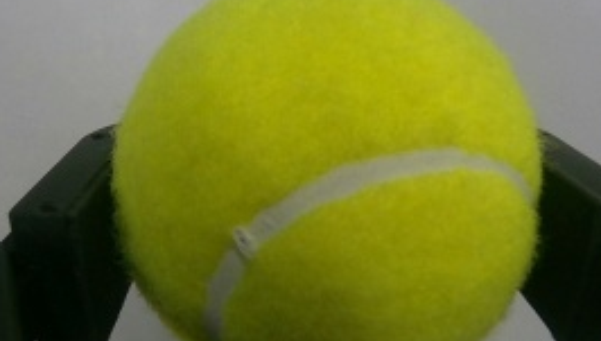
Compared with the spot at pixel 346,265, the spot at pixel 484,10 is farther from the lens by 11.2cm.
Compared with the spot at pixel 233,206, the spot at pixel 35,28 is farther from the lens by 10.4cm.
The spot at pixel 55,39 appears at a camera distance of 16.2cm.
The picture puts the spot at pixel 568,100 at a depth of 16.3cm.
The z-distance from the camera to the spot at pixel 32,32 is 16.2cm.
